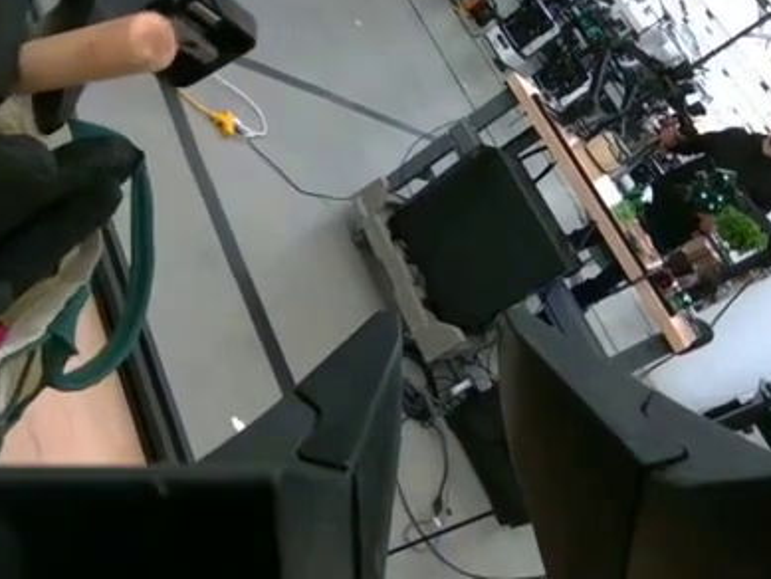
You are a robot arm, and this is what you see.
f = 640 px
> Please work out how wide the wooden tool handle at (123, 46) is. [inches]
0.6 in
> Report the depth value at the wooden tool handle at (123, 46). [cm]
18.1 cm
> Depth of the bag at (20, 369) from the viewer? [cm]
22.6 cm
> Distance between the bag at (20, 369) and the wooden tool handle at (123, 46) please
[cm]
12.5 cm
